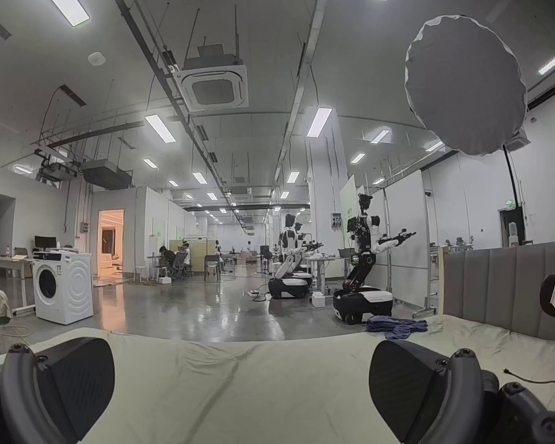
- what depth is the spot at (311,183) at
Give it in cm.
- Roughly 689 cm
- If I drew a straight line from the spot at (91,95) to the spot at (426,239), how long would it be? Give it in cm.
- Roughly 819 cm
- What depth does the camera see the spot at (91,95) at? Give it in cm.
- Roughly 433 cm
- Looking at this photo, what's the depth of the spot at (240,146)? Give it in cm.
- Roughly 815 cm
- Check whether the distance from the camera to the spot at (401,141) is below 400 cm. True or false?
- False
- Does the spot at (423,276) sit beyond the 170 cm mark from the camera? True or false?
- True
